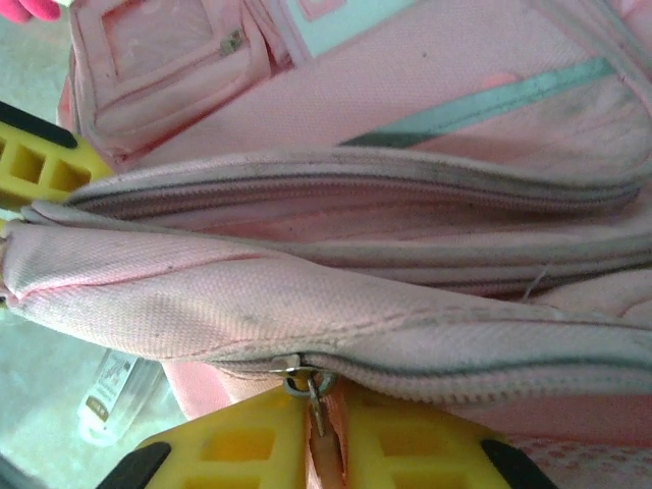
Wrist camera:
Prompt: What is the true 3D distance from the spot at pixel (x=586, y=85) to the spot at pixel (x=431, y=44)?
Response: Somewhere around 7.1 cm.

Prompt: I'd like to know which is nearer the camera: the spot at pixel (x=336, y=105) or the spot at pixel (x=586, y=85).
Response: The spot at pixel (x=586, y=85) sits closer.

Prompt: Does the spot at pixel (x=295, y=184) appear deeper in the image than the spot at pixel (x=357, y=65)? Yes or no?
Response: No.

